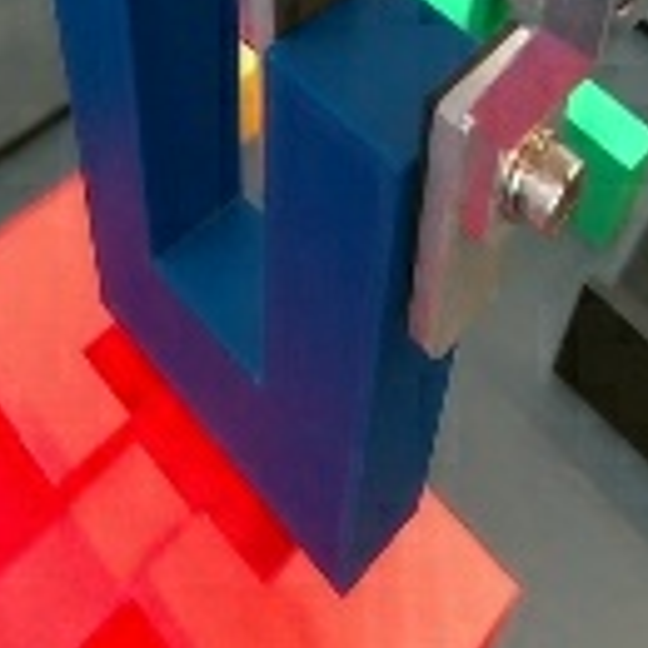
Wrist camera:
Check which of the spot at pixel (241, 341) and the spot at pixel (406, 301) is farther from the camera.
spot at pixel (241, 341)
Estimate the distance between the camera and the spot at pixel (560, 401). Give it in cm. Just the number.
37.9
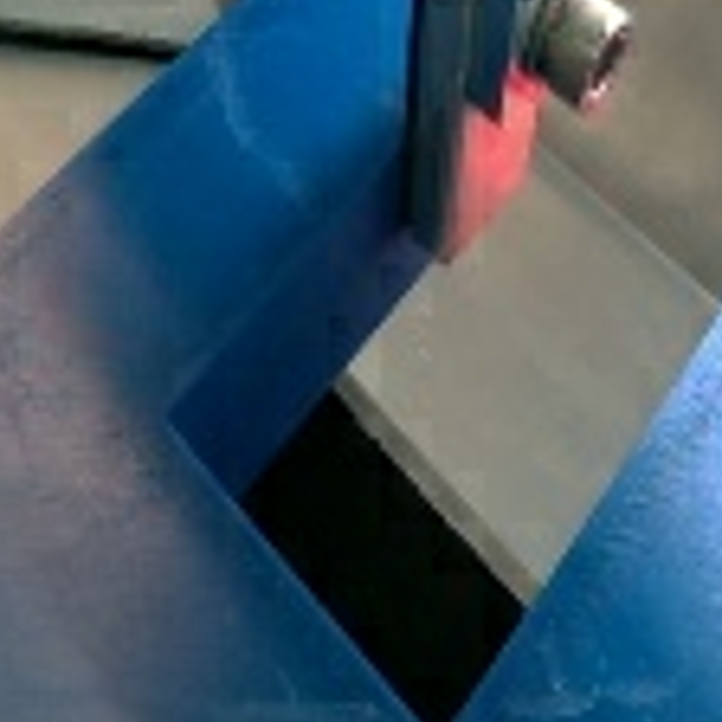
Check which of the spot at pixel (273, 512) and the spot at pixel (673, 41) is farther from the camera.
spot at pixel (673, 41)
Estimate the distance between the camera and the spot at pixel (705, 454). Give it in cm. Just the number.
16.0
